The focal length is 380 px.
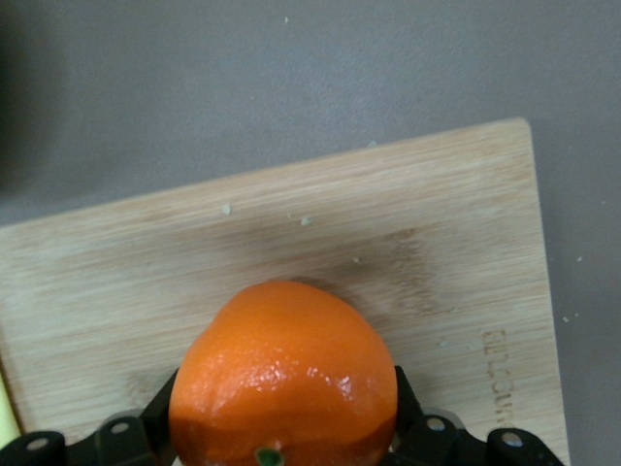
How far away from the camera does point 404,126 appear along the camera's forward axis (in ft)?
0.520

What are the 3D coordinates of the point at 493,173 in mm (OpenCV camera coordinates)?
(70, -25, 147)

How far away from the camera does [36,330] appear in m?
0.156

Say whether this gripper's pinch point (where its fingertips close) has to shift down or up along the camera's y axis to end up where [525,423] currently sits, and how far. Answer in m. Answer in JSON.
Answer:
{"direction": "down", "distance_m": 0.019}

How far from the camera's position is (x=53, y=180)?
0.531 ft

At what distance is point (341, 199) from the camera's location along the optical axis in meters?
0.148

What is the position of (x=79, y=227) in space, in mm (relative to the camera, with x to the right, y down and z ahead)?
(-95, -4, 150)

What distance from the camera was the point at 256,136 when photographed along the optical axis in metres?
0.159

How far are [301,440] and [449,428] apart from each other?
0.042 meters

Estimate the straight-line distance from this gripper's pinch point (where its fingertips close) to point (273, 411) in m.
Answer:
0.061

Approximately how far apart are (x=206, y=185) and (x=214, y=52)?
2.22 inches

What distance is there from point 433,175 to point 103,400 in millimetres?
167

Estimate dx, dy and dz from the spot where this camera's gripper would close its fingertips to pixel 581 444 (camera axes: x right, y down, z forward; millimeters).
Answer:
(138, 36, 14)

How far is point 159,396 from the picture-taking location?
0.420 feet

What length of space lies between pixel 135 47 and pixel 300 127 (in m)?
0.076

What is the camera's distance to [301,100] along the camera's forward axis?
157 mm

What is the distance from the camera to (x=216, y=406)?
10.5 centimetres

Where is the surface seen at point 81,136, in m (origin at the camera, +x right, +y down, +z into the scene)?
(-0.099, -0.043, 0.159)

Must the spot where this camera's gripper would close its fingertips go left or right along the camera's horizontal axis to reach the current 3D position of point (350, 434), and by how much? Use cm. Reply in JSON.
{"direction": "right", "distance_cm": 2.1}

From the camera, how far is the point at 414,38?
0.503 feet

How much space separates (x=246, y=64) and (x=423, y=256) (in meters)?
0.107

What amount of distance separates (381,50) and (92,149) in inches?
5.08
